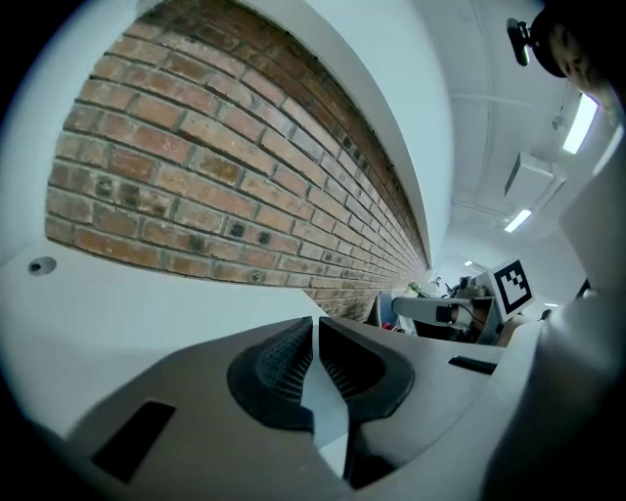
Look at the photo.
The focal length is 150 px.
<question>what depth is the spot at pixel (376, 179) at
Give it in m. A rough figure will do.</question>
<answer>approximately 0.64 meters</answer>
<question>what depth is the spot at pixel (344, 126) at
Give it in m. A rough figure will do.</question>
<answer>approximately 0.43 meters</answer>
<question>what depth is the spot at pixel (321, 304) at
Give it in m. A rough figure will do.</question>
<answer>approximately 0.72 meters</answer>
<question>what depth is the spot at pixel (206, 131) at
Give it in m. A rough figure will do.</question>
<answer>approximately 0.22 meters</answer>
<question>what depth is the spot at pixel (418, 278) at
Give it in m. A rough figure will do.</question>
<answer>approximately 2.99 meters</answer>
